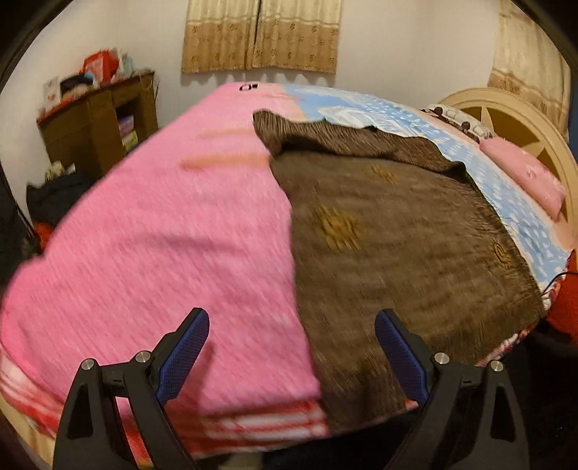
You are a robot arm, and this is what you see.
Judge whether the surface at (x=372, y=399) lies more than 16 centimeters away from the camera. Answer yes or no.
no

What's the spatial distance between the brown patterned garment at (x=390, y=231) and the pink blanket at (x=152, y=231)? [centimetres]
about 22.8 centimeters

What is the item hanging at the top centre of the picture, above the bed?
A beige patterned curtain

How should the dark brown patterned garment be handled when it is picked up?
It should be grasped gently by a fold or an edge and lifted slowly so that the fabric does not snag or stretch.

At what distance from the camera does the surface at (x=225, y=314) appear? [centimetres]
about 14.2 centimeters

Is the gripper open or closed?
The gripper is open.

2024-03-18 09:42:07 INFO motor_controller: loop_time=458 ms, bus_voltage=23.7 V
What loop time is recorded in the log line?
458 ms

